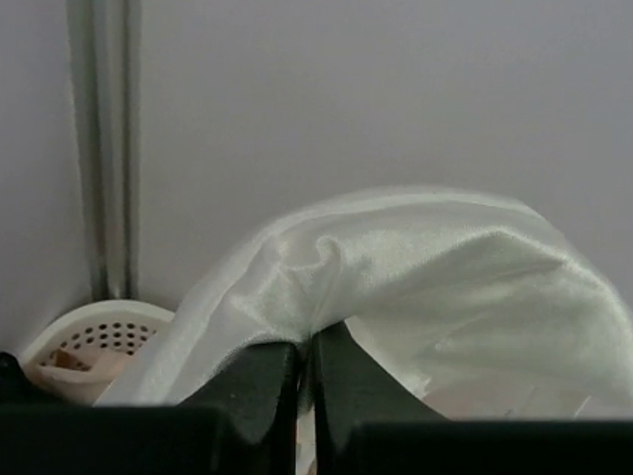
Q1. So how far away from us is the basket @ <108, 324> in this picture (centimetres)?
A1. The basket @ <108, 324> sits about 47.0 cm away.

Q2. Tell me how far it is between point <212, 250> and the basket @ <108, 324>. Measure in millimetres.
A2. They're about 111 mm apart.

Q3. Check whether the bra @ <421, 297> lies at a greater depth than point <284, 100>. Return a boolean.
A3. False

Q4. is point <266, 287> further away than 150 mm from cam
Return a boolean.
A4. False

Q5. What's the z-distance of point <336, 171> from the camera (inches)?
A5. Roughly 13.5 in from the viewpoint.

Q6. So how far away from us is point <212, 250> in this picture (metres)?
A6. Point <212, 250> sits about 0.443 m away.

